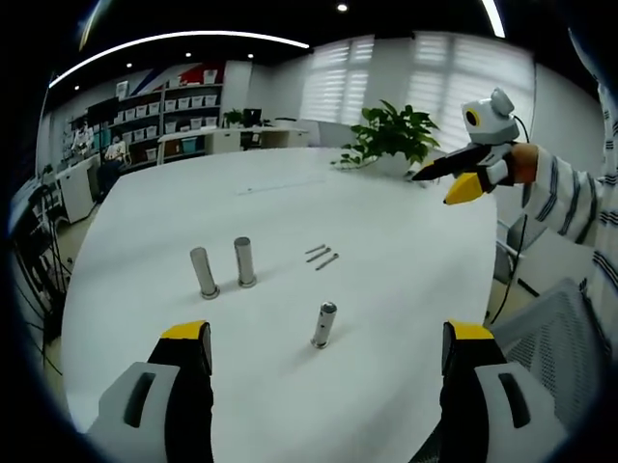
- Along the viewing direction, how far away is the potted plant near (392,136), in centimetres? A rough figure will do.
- ~78 centimetres.
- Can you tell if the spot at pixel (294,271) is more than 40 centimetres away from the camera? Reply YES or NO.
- NO.
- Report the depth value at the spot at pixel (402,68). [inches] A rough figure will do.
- ~76 inches.
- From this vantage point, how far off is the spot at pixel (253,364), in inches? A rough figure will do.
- ~6 inches.
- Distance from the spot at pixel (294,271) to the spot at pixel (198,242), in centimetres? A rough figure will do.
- ~18 centimetres.
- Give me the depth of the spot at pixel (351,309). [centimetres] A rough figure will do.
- ~24 centimetres.
